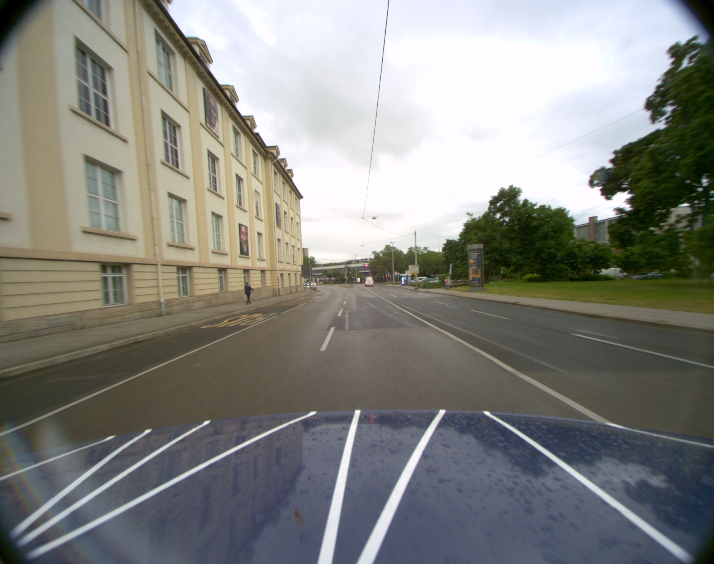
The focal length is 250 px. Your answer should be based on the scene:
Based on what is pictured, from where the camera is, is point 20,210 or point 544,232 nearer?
point 20,210

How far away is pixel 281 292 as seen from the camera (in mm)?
33356

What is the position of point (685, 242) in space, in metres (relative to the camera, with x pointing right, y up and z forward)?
(17.48, 2.27, 13.38)

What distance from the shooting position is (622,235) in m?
19.8

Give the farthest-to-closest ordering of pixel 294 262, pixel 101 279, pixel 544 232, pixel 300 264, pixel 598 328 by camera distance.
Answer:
pixel 300 264, pixel 294 262, pixel 544 232, pixel 101 279, pixel 598 328

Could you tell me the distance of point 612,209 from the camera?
67.0 ft

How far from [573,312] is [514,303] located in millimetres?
3916

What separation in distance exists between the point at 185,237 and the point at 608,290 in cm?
2661

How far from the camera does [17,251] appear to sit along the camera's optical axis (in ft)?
26.5

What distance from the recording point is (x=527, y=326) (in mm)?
8293

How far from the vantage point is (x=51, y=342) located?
812cm

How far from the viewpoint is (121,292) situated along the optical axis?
466 inches

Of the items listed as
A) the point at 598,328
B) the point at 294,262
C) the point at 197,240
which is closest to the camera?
the point at 598,328

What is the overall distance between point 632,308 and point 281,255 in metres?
33.9

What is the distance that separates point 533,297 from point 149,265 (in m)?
22.5

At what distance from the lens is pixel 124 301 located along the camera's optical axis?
1197cm

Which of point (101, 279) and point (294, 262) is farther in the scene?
point (294, 262)

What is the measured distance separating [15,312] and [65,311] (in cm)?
134

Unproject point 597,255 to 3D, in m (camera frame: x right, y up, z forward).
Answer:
(33.10, 4.04, 34.77)

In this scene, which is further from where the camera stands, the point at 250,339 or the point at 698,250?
the point at 698,250

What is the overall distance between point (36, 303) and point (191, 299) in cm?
774

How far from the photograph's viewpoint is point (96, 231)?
1087 centimetres

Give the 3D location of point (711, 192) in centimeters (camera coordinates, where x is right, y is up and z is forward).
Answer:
(2133, 556, 1516)
